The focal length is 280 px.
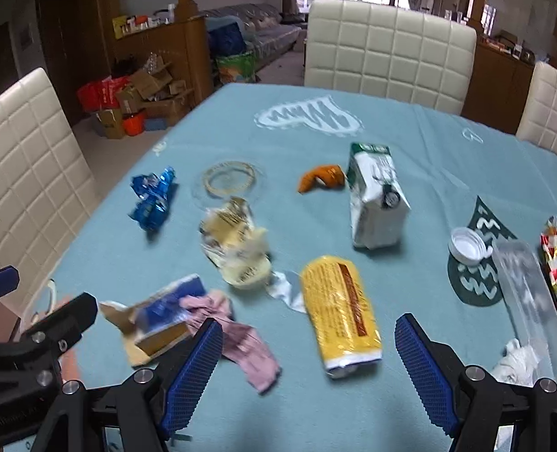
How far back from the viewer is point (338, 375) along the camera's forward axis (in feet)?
0.513

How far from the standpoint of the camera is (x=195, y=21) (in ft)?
5.378

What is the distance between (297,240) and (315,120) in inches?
9.38

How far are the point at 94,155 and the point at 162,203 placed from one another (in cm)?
234.8

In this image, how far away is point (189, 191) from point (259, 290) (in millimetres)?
151

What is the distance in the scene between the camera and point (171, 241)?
25.5 cm

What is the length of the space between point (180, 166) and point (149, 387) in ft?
1.022

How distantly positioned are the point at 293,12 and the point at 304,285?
20.235 feet

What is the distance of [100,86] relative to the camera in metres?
1.825

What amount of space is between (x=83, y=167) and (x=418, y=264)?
704mm

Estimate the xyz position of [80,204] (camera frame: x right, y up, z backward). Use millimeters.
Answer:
(-493, 62, -561)

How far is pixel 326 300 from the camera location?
0.593 feet

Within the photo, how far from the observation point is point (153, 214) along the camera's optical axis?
0.256 m

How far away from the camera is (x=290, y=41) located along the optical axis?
142.20 inches

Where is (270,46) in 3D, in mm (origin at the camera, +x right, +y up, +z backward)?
(-169, 2291, -3036)

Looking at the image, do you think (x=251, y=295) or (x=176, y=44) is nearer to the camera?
(x=251, y=295)

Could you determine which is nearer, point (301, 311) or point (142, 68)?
point (301, 311)

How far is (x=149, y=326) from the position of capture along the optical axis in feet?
0.583

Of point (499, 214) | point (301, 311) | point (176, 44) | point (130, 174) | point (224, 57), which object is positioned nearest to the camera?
point (301, 311)

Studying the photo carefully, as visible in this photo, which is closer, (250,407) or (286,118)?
(250,407)

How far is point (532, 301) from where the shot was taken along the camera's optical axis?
0.177 metres

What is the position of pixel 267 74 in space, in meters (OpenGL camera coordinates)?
(-0.165, 1.787, -2.935)

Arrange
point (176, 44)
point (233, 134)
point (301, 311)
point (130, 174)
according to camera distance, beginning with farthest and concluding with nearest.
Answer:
1. point (176, 44)
2. point (233, 134)
3. point (130, 174)
4. point (301, 311)
